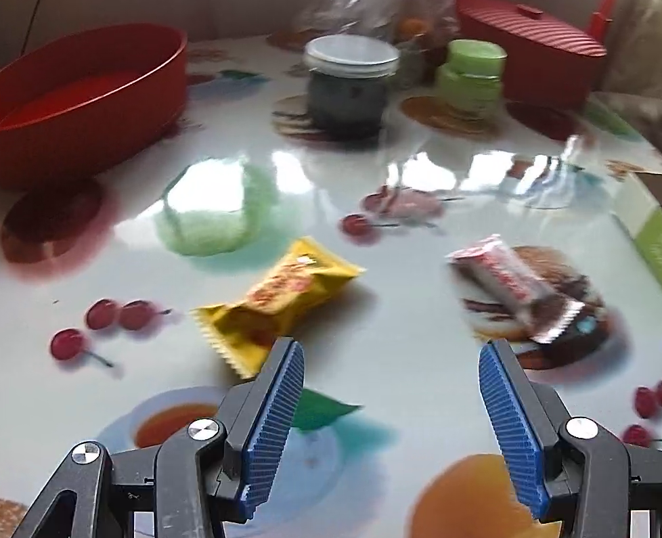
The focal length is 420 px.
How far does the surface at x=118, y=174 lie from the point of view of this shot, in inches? 10.2in
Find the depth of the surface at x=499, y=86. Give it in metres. 0.323m
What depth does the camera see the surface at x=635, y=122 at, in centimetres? 52.4cm
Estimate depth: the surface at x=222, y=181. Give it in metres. 0.260m
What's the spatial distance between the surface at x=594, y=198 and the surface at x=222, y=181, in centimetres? 27.9cm
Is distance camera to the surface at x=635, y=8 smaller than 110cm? Yes
